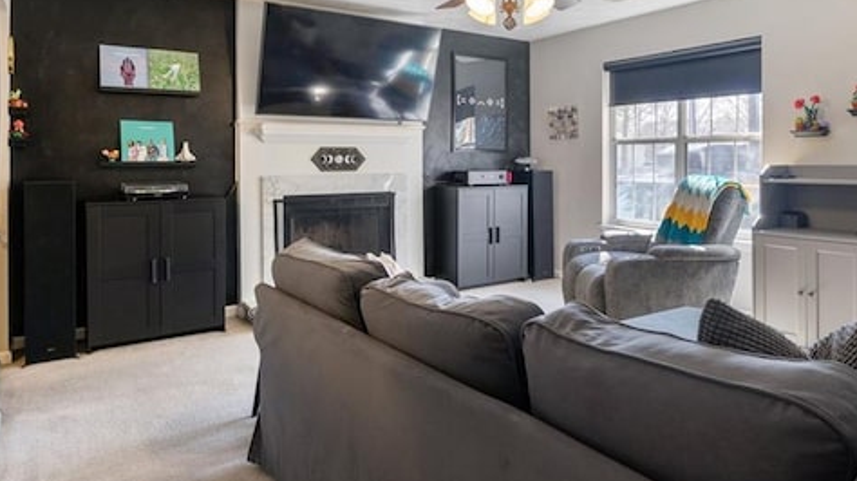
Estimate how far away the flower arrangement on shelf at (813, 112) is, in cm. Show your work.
Edges: (812, 94), (812, 134)
True size ≈ 27.2 cm
Size in the image = 134 − 94 = 40 px
Focal length ≈ 620 px
Distance = focal length × true size ÷ size in the image = 620 × 27.2 ÷ 40 = 421.6 cm
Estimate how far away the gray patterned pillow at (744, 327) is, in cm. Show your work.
Edges: (697, 329), (806, 352)
True size ≈ 21.2 cm
Size in the image = √((806 − 697)² + (352 − 329)²) = 111 px
Distance = focal length × true size ÷ size in the image = 620 × 21.2 ÷ 111 = 118.4 cm
